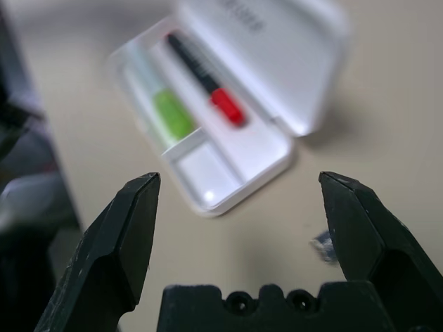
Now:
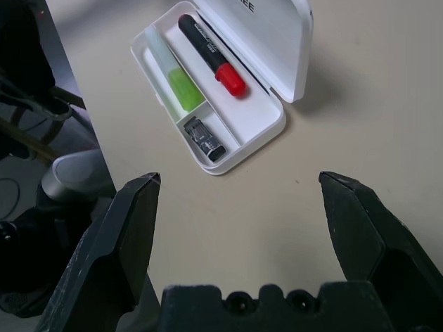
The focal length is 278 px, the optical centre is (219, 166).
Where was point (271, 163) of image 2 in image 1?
[277, 204]
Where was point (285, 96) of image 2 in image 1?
[294, 128]
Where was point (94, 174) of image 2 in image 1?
[55, 203]
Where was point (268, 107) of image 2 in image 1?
[271, 140]
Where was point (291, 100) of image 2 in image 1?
[304, 133]
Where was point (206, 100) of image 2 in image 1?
[200, 128]
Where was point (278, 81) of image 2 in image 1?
[286, 111]
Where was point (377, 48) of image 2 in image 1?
[385, 82]
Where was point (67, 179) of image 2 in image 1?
[21, 209]
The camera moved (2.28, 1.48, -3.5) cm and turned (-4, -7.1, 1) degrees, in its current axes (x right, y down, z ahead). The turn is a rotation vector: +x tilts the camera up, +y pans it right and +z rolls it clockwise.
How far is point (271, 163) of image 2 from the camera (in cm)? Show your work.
Same point in image 1: (277, 204)
Lens distortion: small
Without the rotation = (277, 204) rotated by (4, 7.1, -1) degrees = (314, 184)
Shift in x = 314 - 271 = 43 px
Pixels from centre = 314 - 219 = 95 px
Depth = (focal length * move right - pixels from centre * move ahead) / shift = (278 * 2.28 - 95 * (-3.5)) / 43 = (633.84 - (-332.5)) / 43 = 966.34 / 43 = 22.5 cm
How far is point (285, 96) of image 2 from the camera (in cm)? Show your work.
Same point in image 1: (294, 128)
Lens distortion: small
Without the rotation = (294, 128) rotated by (4, 7.1, -1) degrees = (333, 104)
Shift in x = 333 - 285 = 48 px
Pixels from centre = 333 - 219 = 114 px
Depth = (focal length * move right - pixels from centre * move ahead) / shift = (278 * 2.28 - 114 * (-3.5)) / 48 = (633.84 - (-399)) / 48 = 1032.84 / 48 = 21.5 cm
